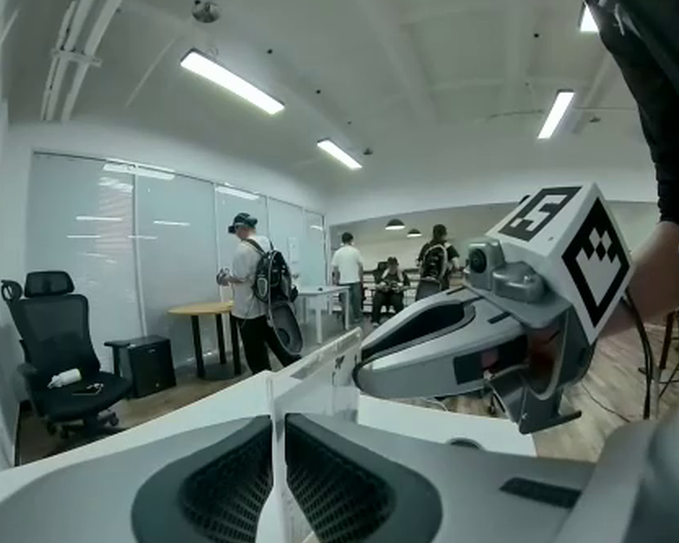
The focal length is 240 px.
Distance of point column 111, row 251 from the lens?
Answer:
165 centimetres.
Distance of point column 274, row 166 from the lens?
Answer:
390 centimetres.
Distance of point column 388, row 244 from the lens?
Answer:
625 centimetres.
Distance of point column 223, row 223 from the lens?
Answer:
289 centimetres.
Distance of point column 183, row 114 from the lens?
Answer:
235 centimetres.
